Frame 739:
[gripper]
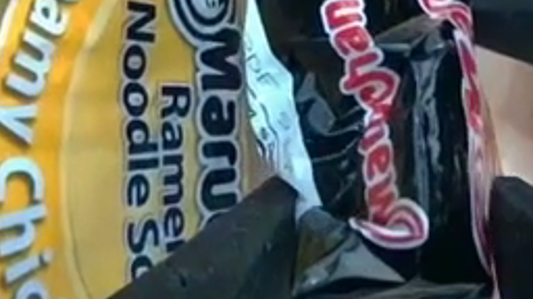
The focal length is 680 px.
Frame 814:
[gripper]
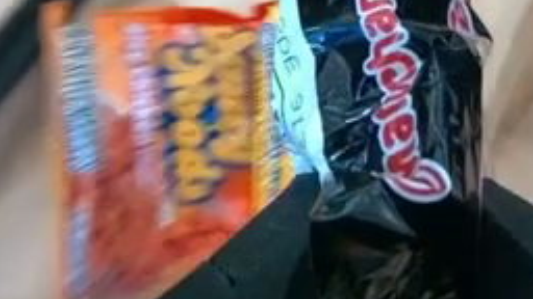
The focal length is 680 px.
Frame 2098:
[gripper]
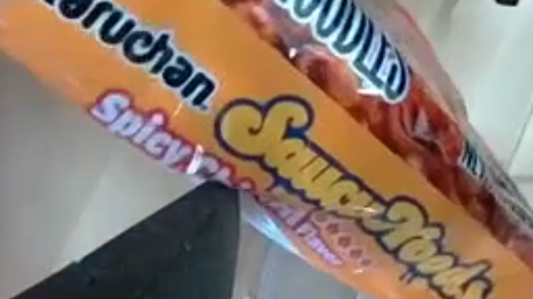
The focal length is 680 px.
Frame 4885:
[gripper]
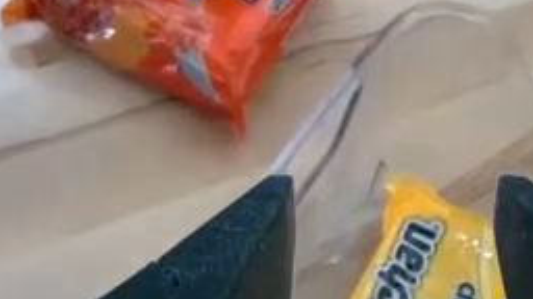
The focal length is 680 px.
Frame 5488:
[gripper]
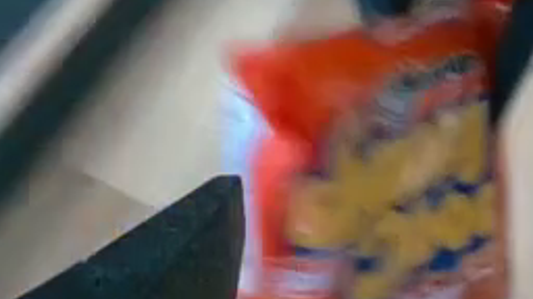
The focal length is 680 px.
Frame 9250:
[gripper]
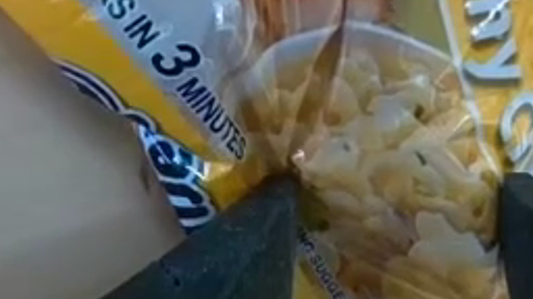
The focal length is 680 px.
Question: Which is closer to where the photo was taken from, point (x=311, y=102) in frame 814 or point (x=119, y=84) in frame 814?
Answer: Point (x=311, y=102) in frame 814

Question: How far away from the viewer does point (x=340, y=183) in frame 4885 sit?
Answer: 307 mm

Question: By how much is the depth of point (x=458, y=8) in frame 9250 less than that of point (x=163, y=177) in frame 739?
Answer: 39 mm

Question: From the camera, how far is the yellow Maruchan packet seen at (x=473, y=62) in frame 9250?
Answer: 95 mm

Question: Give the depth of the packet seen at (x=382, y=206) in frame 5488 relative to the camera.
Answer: 164 mm

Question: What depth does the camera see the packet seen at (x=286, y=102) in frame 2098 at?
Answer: 103 mm

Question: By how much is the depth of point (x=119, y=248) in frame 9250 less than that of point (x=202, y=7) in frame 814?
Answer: 261 mm

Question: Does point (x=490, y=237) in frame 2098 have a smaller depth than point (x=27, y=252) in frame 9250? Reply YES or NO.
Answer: NO

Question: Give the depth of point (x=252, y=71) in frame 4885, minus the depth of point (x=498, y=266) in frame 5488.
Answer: 107 mm

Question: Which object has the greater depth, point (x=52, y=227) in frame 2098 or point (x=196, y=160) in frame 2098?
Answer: Point (x=52, y=227) in frame 2098

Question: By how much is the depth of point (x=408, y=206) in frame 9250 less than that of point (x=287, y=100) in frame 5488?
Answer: 49 mm

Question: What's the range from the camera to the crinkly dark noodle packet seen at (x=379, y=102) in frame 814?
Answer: 93 mm

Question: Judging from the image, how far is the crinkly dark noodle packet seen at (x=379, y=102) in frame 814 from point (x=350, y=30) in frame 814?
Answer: 12 mm

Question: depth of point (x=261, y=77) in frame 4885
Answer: 313 mm

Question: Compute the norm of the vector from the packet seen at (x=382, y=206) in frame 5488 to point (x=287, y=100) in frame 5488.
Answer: 39 mm

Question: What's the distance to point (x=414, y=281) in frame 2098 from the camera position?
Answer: 126 mm

